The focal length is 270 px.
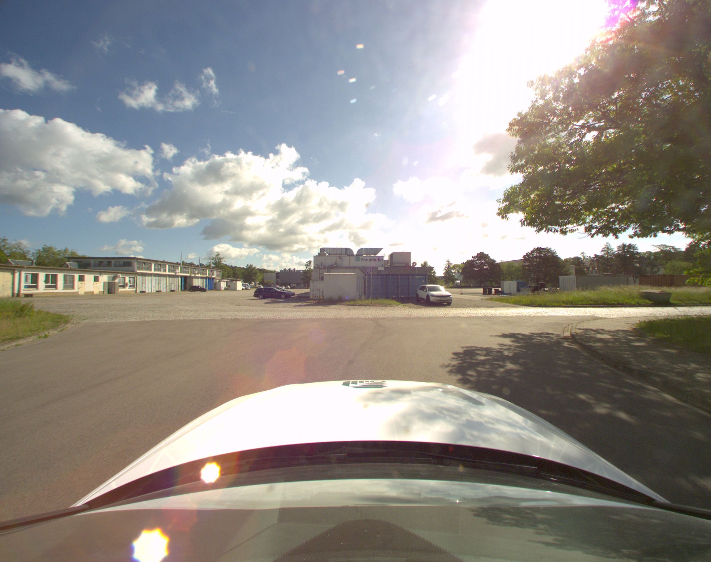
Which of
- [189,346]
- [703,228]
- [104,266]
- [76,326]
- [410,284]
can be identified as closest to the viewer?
[189,346]

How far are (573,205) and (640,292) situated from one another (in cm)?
2156

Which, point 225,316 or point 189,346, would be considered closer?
point 189,346

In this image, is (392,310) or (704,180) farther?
(392,310)

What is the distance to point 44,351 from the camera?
21.6ft

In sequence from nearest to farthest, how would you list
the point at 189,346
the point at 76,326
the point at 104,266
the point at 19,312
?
the point at 189,346 < the point at 76,326 < the point at 19,312 < the point at 104,266

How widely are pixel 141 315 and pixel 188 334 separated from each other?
351 inches

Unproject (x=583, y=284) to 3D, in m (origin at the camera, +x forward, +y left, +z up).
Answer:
(28.83, -24.22, -0.53)

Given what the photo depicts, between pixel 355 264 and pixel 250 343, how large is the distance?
25.9 m

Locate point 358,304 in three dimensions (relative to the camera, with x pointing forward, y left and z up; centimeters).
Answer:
(2164, 13, -202)

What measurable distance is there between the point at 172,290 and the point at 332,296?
6281 cm

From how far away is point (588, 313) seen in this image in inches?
565

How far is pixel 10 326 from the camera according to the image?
9.54m

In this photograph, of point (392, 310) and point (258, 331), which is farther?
point (392, 310)

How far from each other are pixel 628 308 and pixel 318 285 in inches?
927

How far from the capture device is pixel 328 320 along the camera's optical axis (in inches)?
455

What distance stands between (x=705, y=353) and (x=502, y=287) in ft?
115

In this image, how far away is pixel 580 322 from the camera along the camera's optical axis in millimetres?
10587

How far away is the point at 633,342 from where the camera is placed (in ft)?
21.1

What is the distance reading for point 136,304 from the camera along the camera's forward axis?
76.2ft

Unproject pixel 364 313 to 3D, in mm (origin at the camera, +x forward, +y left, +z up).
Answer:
(15215, -240, -1908)

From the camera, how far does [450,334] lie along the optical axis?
8.23m

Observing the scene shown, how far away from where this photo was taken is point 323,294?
1001 inches
